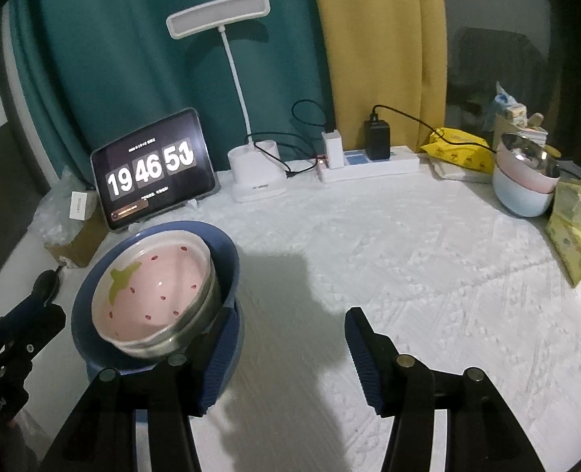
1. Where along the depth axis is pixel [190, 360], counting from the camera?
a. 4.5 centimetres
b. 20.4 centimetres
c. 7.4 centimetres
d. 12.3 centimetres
c.
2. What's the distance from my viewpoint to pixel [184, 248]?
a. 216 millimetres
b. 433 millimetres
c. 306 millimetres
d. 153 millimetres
a.
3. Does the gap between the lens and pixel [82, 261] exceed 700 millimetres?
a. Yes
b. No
b.
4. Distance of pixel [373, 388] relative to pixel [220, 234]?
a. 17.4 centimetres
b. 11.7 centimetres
a.
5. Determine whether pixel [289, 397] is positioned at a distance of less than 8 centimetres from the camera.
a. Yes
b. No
b.
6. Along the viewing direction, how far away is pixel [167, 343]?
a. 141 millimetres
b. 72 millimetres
a.
